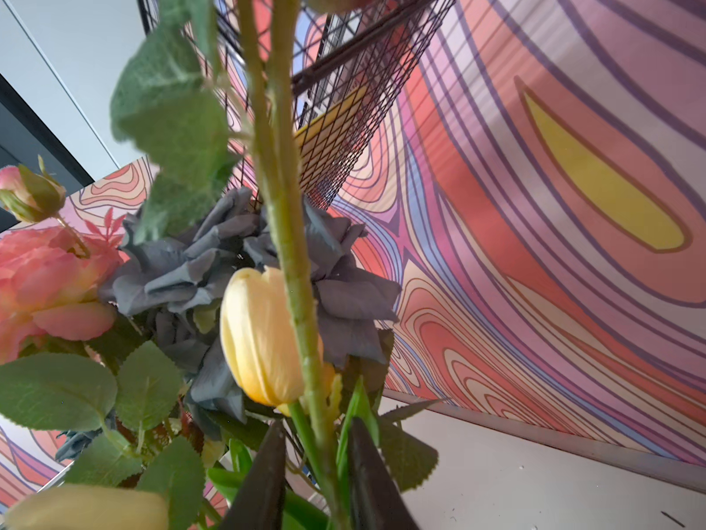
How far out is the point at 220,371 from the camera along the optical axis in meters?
0.146

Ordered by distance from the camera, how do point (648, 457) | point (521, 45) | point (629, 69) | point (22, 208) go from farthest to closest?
point (648, 457)
point (521, 45)
point (629, 69)
point (22, 208)

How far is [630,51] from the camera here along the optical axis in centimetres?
18.6

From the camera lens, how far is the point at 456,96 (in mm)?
268

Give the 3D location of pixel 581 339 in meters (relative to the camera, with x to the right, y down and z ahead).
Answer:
(0.224, 0.069, 0.324)

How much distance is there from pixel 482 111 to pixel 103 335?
30.5 cm

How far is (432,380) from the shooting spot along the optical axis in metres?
0.610

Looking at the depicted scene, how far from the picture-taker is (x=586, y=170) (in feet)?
0.770

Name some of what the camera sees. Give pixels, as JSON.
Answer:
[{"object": "tulip", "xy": [262, 338]}]

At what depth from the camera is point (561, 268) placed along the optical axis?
0.296 m

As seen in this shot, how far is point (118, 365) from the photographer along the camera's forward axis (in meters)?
0.141

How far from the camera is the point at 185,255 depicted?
131mm

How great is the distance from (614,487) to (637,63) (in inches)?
13.06

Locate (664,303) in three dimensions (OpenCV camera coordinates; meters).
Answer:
(0.232, 0.027, 0.253)

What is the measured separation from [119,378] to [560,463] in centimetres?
43.5

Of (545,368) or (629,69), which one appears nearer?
(629,69)

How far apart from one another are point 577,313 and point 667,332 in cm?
5.8
